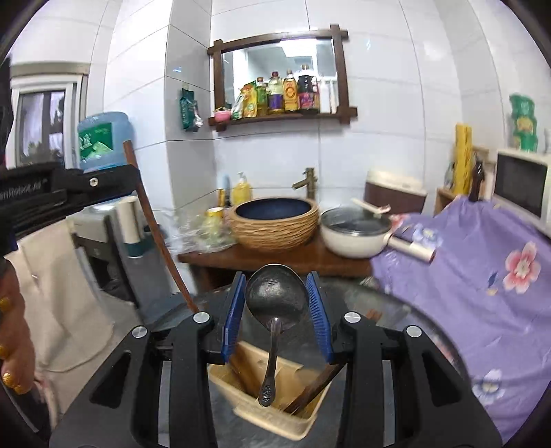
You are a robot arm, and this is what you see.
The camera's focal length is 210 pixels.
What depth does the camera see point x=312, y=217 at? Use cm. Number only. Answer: 81.2
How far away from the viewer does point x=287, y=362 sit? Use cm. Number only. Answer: 22.9
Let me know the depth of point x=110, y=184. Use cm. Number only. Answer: 9.7
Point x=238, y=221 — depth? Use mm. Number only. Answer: 790
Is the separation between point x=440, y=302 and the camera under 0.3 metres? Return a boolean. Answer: False
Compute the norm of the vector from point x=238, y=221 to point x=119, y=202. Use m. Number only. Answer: 0.478
